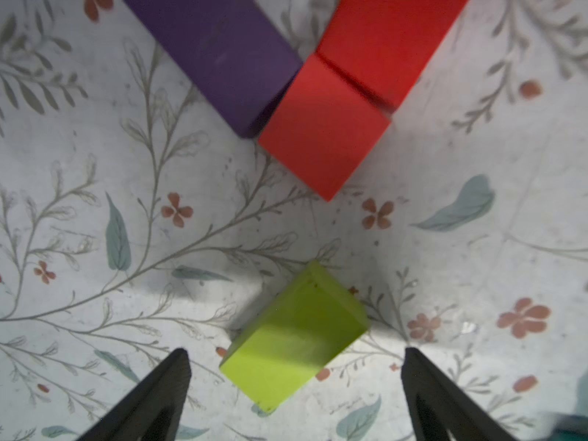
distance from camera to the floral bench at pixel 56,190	11 cm
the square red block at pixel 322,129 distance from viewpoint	7 cm
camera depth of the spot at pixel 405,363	9 cm
